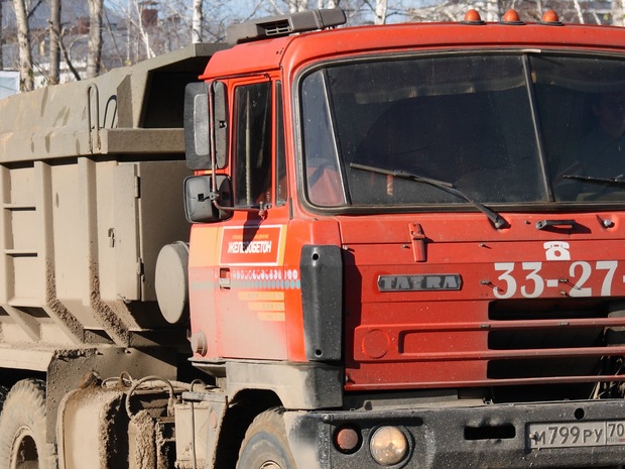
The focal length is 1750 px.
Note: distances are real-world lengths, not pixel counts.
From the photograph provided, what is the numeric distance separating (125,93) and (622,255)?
9.98 feet

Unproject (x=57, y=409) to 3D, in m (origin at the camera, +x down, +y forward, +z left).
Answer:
(0.90, 9.12, 1.31)

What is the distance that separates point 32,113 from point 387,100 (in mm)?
3435

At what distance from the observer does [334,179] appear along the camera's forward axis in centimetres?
699

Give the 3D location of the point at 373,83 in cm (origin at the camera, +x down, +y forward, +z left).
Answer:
(-62, 715, -25)

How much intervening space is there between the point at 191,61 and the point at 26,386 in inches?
84.1

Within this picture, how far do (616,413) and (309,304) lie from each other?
50.8 inches

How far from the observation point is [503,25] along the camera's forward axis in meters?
7.34

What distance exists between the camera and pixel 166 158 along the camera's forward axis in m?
8.74

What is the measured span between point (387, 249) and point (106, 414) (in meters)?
2.40

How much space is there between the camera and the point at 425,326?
22.4 feet

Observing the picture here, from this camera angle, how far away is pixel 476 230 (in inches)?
270

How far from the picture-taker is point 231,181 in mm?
7490

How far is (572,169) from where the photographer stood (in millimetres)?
7164

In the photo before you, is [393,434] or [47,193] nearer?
[393,434]

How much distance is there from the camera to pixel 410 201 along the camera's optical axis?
6.95 meters

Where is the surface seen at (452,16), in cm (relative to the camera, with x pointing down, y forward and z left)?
(-522, 4200, -334)

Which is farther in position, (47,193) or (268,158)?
(47,193)

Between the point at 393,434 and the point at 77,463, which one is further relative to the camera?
the point at 77,463

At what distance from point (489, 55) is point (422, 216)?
2.69 ft

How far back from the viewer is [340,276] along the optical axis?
672 cm
